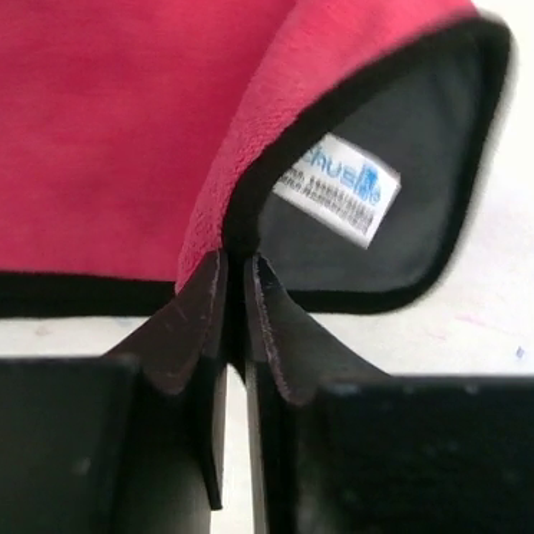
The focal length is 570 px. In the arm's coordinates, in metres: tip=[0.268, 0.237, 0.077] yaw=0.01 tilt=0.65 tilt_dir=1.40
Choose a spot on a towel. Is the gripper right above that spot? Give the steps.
Towel: pixel (75, 82)
Spot straight below the gripper: (235, 266)
Error right in the image ≈ -0.048 m
Error up in the image ≈ 0.045 m
Image right, in the arm's axes = (cos(yaw), sin(yaw)) = (cos(0.01), sin(0.01)) = (1.000, 0.010)
Image up, in the arm's axes = (-sin(yaw), cos(yaw)) = (-0.010, 1.000)
Move = error right × image right + error up × image up = -0.048 × (1.000, 0.010) + 0.045 × (-0.010, 1.000) = (-0.048, 0.045) m
New position = tip + move = (0.268, 0.237) + (-0.048, 0.045) = (0.220, 0.282) m
Length of the move = √((-0.048)² + 0.045²) = 0.066 m
Lined up (within 0.02 m)? 0.066 ≥ 0.02, so no
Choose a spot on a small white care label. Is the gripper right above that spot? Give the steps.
Small white care label: pixel (355, 195)
Spot straight below the gripper: (235, 266)
Error right in the image ≈ 0.052 m
Error up in the image ≈ 0.003 m
Image right, in the arm's axes = (cos(yaw), sin(yaw)) = (cos(0.01), sin(0.01)) = (1.000, 0.010)
Image up, in the arm's axes = (-sin(yaw), cos(yaw)) = (-0.010, 1.000)
Move = error right × image right + error up × image up = 0.052 × (1.000, 0.010) + 0.003 × (-0.010, 1.000) = (0.052, 0.004) m
New position = tip + move = (0.268, 0.237) + (0.052, 0.004) = (0.320, 0.241) m
Length of the move = √(0.052² + 0.004²) = 0.052 m
Lined up (within 0.02 m)? 0.052 ≥ 0.02, so no
